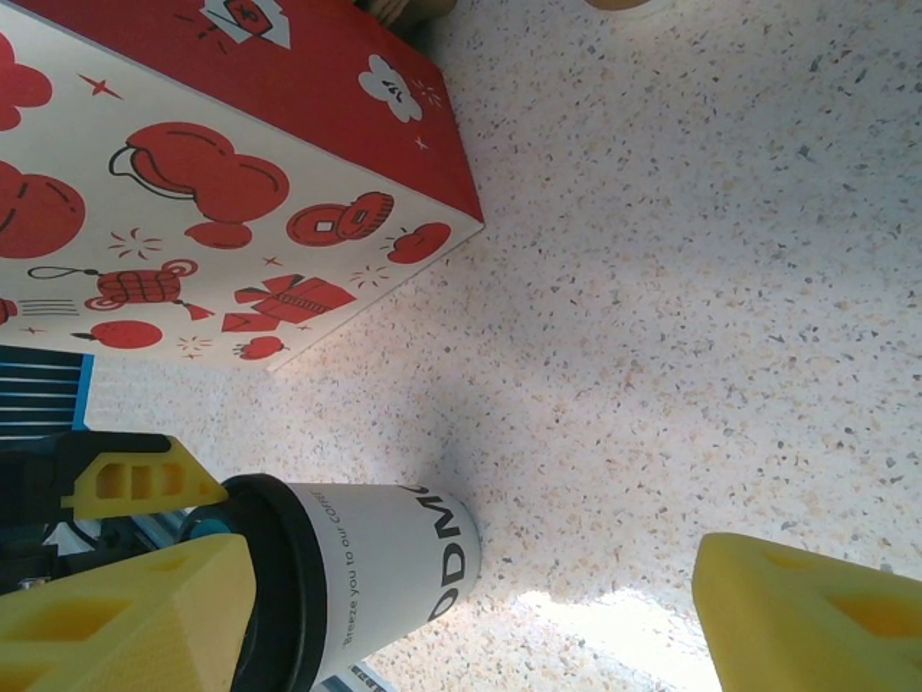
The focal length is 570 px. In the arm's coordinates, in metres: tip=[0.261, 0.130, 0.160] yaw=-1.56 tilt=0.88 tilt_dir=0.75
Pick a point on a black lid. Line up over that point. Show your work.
Black lid: at (285, 630)
Going straight down, the gripper lands at: (728, 490)
Gap right in the picture ≈ -0.112 m
Gap up in the picture ≈ -0.044 m
Picture right, in the arm's axes = (cos(yaw), sin(yaw)) = (cos(-1.56), sin(-1.56)) = (0.011, -1.000)
Picture up, in the arm's axes = (-sin(yaw), cos(yaw)) = (1.000, 0.011)
Move = gap right * picture right + gap up * picture up = -0.112 * (0.011, -1.000) + (-0.044) * (1.000, 0.011) = (-0.045, 0.112) m
Goal = tip + move = (0.261, 0.130) + (-0.045, 0.112) = (0.216, 0.242) m
Distance to move = sqrt((-0.045)^2 + 0.112^2) = 0.121 m
Lined up already (within 0.02 m)? 0.121 >= 0.02, so no
